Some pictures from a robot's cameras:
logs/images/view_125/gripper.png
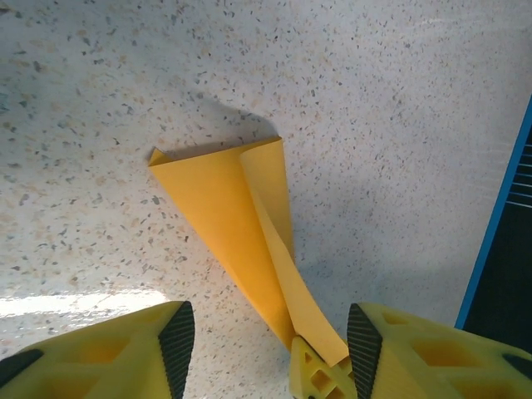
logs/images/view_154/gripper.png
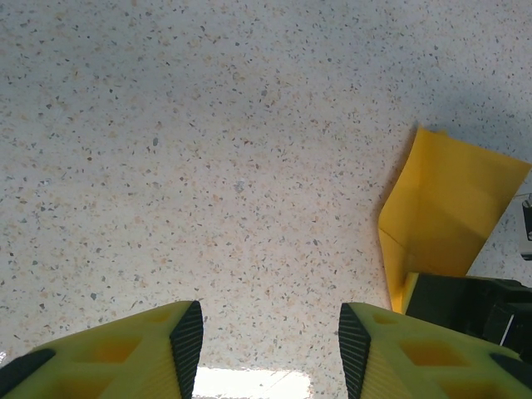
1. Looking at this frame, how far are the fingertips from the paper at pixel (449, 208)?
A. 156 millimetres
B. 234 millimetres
B
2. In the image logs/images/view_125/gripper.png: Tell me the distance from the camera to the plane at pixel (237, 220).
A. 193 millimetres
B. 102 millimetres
A
